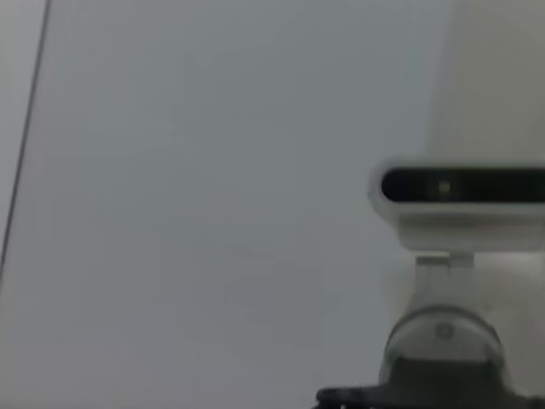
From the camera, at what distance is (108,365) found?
943 mm

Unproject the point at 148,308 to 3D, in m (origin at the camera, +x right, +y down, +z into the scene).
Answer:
(-0.120, 0.101, 0.936)

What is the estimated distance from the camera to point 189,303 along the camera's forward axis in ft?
3.06

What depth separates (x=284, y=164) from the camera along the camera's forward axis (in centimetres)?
91.7

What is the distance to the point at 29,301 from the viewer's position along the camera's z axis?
0.95 meters

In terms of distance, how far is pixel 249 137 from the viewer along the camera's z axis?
3.010 feet

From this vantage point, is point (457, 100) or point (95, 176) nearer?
point (95, 176)

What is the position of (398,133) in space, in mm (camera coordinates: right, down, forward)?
(119, -67, 908)

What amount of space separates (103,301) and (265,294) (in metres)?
0.16

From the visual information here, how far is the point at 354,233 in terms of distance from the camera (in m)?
0.92

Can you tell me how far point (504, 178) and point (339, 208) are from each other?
0.42 metres

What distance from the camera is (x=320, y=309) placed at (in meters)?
0.92

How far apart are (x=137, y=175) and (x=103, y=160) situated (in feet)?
0.12

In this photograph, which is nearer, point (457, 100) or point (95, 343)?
point (95, 343)

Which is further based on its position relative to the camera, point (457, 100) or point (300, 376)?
point (457, 100)

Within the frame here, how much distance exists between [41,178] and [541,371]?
1159mm

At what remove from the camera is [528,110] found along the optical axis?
1778 mm

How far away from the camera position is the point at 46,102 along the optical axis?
933 millimetres

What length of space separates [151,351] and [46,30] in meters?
0.33

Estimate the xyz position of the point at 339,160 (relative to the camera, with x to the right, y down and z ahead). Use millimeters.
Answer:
(64, -41, 913)
